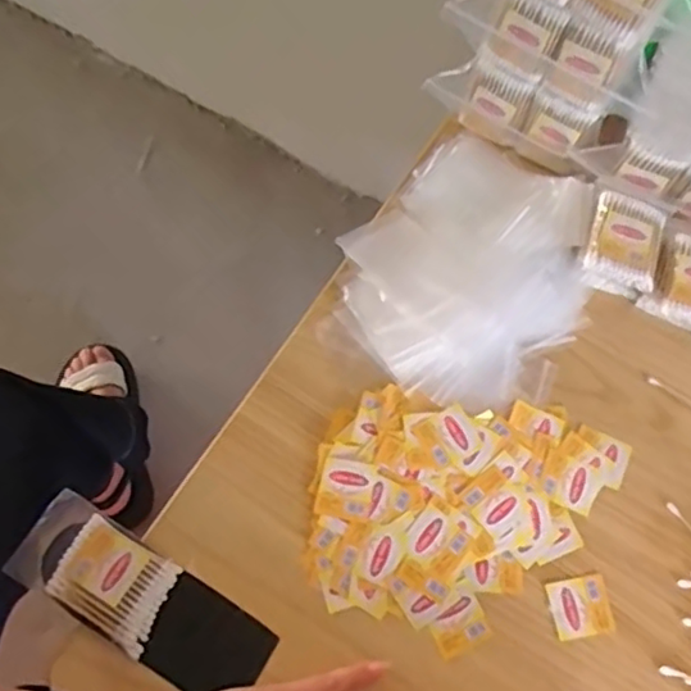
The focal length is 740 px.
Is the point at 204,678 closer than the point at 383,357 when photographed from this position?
Yes

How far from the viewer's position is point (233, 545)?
0.52 meters

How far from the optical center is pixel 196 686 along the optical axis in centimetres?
48.8

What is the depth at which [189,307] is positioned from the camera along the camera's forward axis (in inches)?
45.35

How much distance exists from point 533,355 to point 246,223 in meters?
0.70

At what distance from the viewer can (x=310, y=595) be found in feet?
1.67

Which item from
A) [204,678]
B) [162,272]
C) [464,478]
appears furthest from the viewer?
[162,272]

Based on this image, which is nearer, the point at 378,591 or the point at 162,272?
the point at 378,591

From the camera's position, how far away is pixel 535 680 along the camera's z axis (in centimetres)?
49.0

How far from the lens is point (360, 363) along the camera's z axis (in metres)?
0.57

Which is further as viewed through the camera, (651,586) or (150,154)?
(150,154)

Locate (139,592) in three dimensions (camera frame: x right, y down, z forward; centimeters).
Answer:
(-13.9, 16.7, 49.7)

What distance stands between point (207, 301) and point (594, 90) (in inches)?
28.35

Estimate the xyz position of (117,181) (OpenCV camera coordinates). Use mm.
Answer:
(-358, -257, 1163)

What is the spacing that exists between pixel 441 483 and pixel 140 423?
1.278ft

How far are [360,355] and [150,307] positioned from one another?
25.27 inches

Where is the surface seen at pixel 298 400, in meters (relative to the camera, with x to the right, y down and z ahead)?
(-0.037, 0.043, 0.569)

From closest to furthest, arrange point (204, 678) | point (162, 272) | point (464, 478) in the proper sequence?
point (204, 678) < point (464, 478) < point (162, 272)

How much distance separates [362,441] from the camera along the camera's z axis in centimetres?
54.3

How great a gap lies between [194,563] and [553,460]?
0.27 metres

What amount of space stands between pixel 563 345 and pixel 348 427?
0.19 m

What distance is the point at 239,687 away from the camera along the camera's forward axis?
1.554ft

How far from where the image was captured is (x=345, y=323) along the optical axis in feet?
1.96
